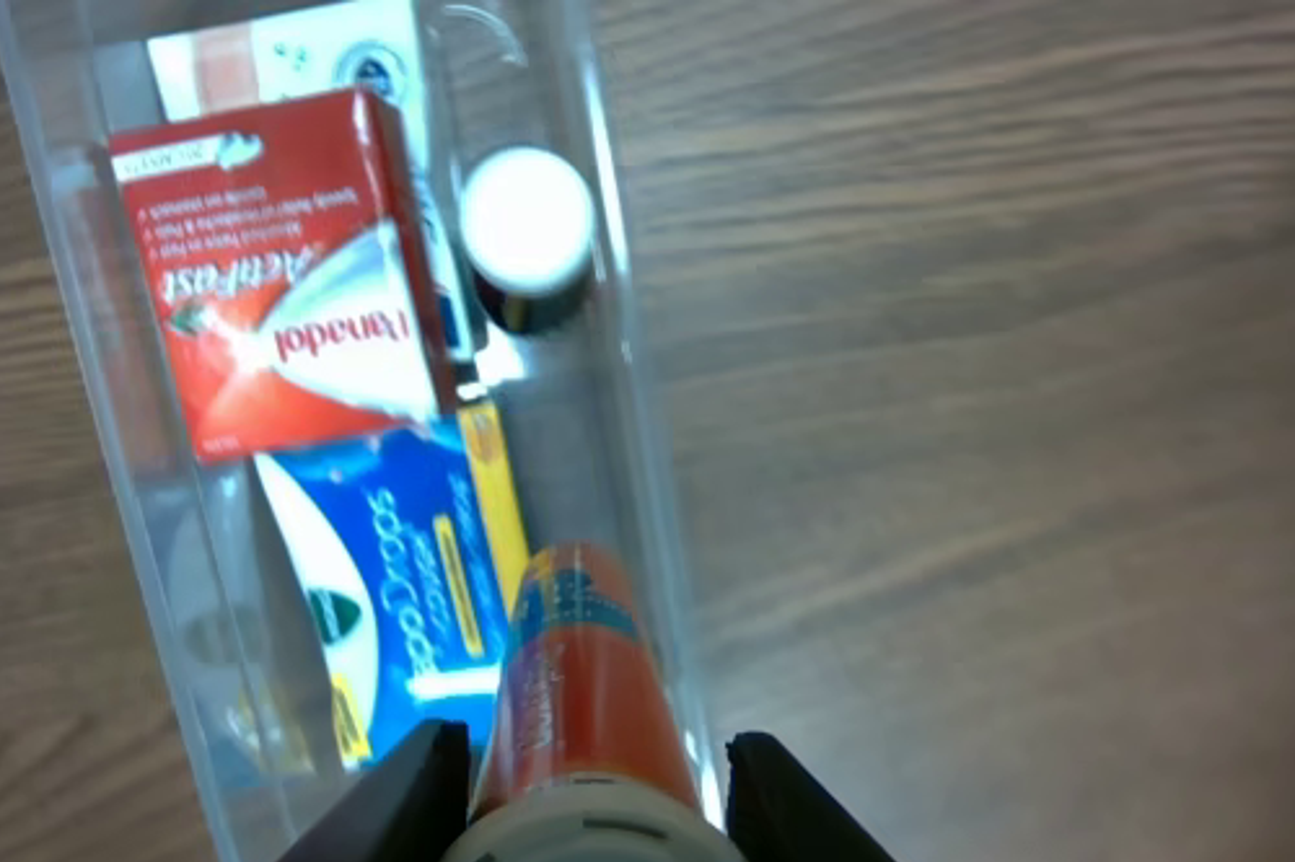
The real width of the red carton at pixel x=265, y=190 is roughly 0.072 m.
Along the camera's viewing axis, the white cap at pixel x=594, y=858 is 0.065 m out.
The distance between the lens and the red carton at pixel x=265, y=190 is 0.214 m.
